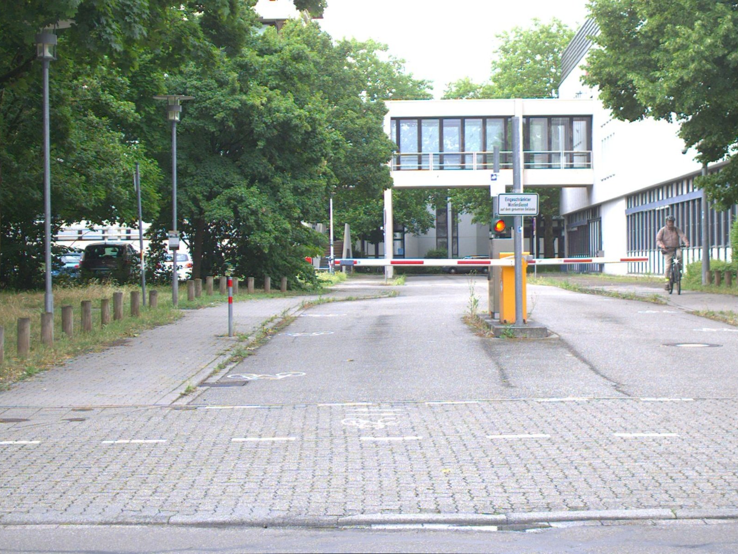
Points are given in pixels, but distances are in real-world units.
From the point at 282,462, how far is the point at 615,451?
8.18 ft

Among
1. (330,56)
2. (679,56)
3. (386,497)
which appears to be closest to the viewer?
(386,497)

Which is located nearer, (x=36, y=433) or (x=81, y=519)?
(x=81, y=519)

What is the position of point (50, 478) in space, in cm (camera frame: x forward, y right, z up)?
(1083, -219, -137)

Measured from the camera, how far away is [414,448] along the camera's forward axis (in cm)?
1204

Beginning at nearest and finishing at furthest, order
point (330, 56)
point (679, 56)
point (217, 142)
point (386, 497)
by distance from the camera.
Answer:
1. point (386, 497)
2. point (679, 56)
3. point (217, 142)
4. point (330, 56)

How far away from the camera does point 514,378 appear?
1693 centimetres

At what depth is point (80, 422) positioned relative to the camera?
1379 centimetres

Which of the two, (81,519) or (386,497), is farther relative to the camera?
(386,497)

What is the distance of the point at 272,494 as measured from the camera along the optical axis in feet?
33.9

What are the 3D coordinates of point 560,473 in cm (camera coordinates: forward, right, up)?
(1091, 132, -134)

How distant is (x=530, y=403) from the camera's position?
14.7m

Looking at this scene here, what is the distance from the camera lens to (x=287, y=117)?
42.0 m

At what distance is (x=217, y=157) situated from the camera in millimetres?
43167

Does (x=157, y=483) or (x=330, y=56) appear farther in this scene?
(x=330, y=56)

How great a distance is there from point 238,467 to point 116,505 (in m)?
1.52

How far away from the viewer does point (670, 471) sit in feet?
35.9

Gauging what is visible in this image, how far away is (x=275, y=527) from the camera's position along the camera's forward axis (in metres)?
9.30

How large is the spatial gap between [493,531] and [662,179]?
201ft

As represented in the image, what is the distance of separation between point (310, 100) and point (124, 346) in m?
24.1

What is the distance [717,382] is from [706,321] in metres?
10.9

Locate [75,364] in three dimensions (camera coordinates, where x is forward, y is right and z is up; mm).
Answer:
(18946, -3522, -1048)

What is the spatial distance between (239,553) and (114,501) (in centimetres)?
185
